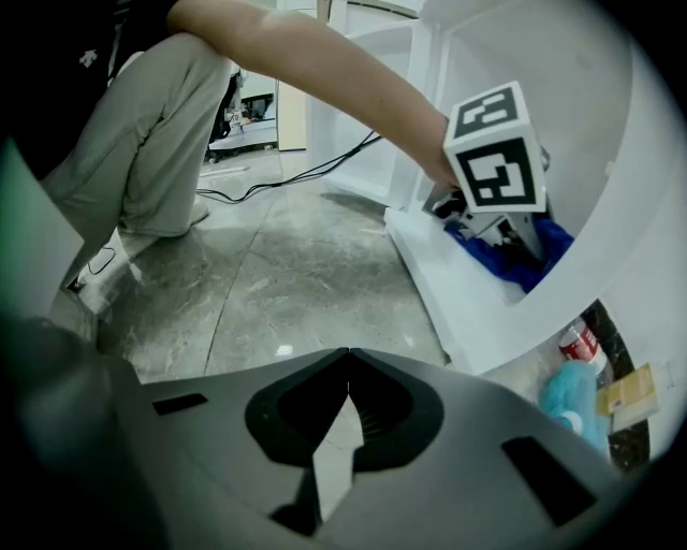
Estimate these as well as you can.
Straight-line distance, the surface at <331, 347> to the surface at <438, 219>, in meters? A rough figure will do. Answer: 0.21 meters.
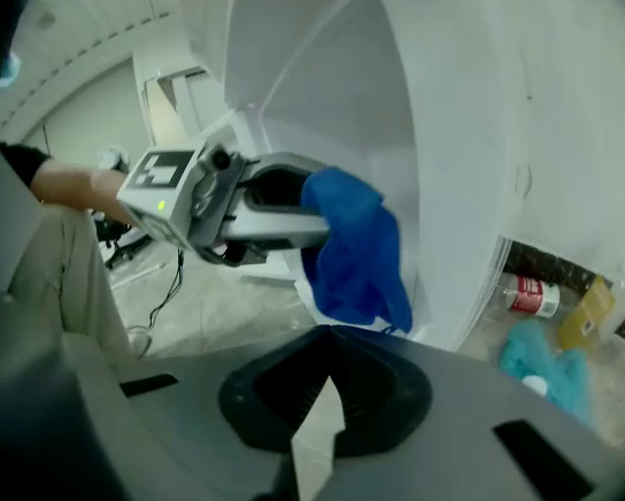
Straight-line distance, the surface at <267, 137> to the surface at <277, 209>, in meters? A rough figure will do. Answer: 0.16 meters.
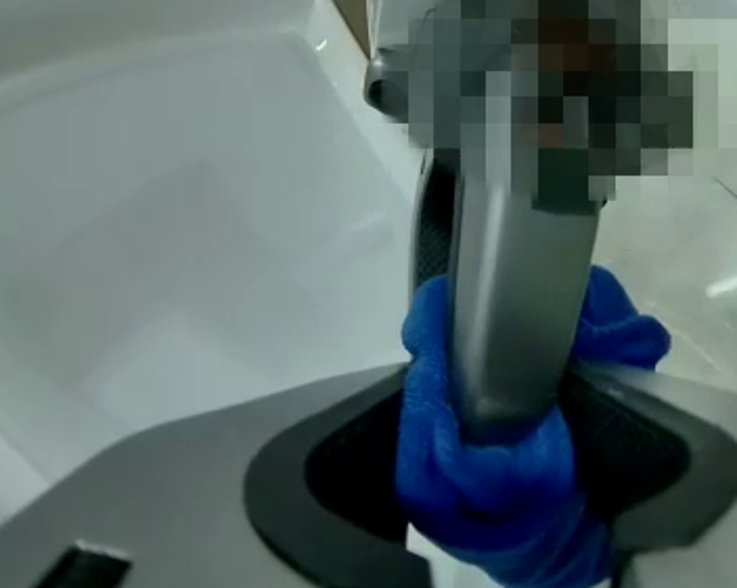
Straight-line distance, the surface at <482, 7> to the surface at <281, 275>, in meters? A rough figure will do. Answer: 0.28 meters.
